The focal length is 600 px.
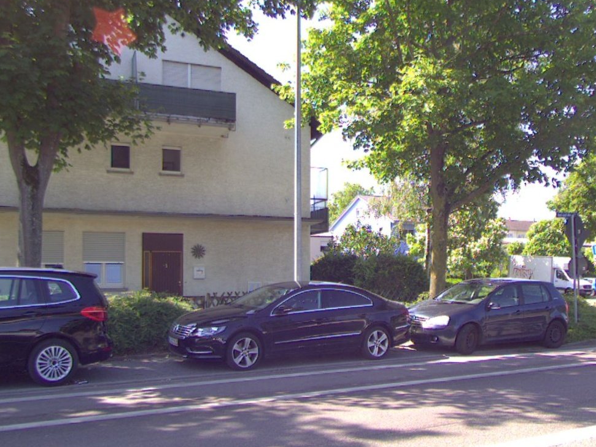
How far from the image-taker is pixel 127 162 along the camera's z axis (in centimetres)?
2201

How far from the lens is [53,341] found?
334 inches

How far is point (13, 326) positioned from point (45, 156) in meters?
4.10

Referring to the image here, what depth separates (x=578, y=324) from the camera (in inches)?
576

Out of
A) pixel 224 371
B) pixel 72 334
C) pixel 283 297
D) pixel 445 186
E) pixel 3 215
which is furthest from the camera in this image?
pixel 3 215

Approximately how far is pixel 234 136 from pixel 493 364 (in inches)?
520

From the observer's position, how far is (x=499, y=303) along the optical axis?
41.6 feet

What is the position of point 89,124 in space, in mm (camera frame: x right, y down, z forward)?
(-3783, -1705, 11203)

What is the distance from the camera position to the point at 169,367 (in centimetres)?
972

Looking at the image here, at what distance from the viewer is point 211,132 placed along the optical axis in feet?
67.1

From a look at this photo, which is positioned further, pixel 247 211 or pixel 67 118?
pixel 247 211

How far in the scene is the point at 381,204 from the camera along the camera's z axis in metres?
26.5

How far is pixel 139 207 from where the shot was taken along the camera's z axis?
18.3m

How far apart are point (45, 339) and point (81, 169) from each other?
11.3m

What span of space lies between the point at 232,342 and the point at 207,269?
1041cm

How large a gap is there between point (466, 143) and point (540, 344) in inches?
287

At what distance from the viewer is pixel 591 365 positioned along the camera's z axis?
31.6 feet

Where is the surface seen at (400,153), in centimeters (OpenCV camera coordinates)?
(291, -189, 1733)

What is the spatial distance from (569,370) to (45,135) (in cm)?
982

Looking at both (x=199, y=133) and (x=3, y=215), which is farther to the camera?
(x=199, y=133)

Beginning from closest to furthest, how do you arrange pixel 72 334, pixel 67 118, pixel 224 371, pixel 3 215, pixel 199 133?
pixel 72 334, pixel 224 371, pixel 67 118, pixel 3 215, pixel 199 133

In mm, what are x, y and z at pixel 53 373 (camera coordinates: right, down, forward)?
(-3457, 2034, 8501)
